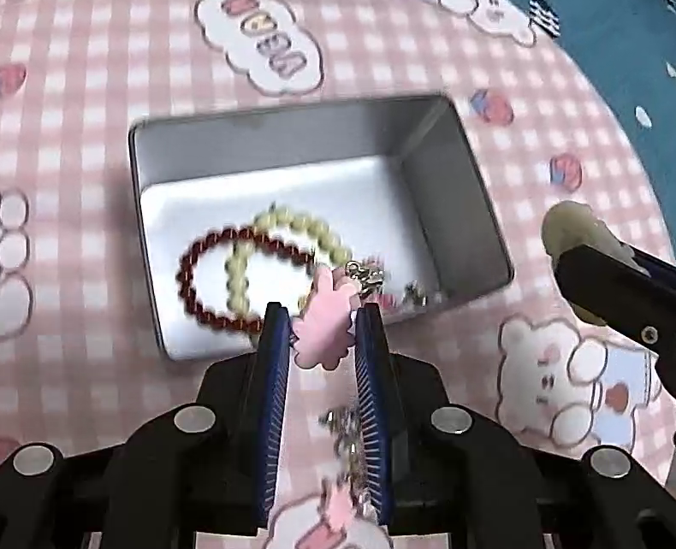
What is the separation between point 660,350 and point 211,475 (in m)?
0.11

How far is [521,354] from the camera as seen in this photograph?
280mm

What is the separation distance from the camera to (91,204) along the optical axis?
23.6cm

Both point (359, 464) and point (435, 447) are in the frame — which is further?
point (359, 464)

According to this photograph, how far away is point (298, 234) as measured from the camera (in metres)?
0.26

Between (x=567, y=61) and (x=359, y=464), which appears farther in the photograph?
(x=567, y=61)

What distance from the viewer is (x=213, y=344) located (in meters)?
0.23

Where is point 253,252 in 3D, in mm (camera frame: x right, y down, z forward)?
(-40, -10, 251)

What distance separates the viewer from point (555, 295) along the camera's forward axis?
29.6cm

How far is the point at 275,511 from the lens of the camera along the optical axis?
22.6cm

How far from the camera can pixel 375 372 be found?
9.6cm

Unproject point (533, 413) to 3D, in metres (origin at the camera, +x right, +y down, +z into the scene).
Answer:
(0.108, 0.080, 0.273)

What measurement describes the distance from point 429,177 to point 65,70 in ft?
0.68

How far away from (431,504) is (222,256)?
192mm

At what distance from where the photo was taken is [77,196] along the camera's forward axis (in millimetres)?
235

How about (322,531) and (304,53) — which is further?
(304,53)

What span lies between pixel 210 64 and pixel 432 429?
0.25 meters

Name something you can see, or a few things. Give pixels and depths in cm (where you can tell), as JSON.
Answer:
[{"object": "cream bead bracelet", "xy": [294, 236]}, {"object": "dark red bead bracelet", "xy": [204, 275]}, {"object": "pink charm", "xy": [324, 328], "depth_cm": 12.5}]
